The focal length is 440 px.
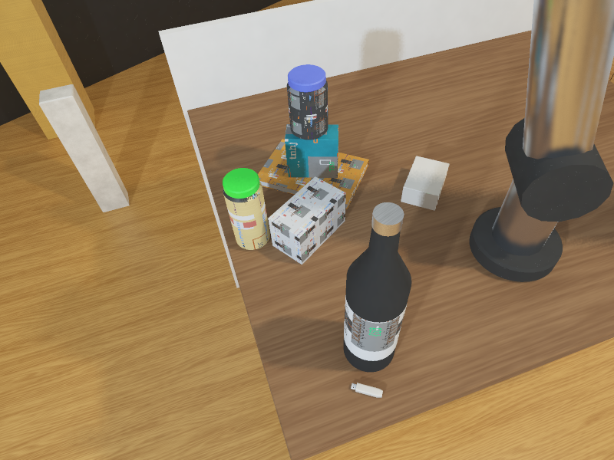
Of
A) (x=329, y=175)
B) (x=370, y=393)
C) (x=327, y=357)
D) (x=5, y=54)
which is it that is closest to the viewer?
(x=370, y=393)

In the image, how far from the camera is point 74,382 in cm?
147.3

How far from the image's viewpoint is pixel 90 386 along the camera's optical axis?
1.462 metres

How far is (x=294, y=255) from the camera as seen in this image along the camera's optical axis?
762 mm

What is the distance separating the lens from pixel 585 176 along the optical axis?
55.6cm

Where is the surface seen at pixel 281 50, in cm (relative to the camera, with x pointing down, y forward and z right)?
(-42.2, 104.3, -6.0)

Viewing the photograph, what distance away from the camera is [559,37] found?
45.2 centimetres

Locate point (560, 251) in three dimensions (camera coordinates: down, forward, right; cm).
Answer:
(3.5, 71.9, 41.1)

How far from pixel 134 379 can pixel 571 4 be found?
1.510m

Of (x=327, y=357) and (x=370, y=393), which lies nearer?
(x=370, y=393)

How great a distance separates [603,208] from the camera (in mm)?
818

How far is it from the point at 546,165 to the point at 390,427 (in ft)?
3.388

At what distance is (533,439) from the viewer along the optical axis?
1301 mm

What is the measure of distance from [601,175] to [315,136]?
0.439 meters

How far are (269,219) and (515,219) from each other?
15.09 inches

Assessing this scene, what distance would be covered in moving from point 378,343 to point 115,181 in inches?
63.52

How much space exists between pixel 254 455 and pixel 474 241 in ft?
3.151

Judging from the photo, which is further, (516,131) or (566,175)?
(516,131)

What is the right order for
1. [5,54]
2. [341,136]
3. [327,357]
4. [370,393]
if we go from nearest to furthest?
1. [370,393]
2. [327,357]
3. [341,136]
4. [5,54]

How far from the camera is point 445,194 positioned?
85.8 centimetres

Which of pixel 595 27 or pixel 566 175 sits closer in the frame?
pixel 595 27

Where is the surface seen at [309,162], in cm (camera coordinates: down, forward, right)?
(-13.0, 85.0, 0.5)

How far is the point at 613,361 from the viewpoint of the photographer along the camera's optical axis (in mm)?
1439
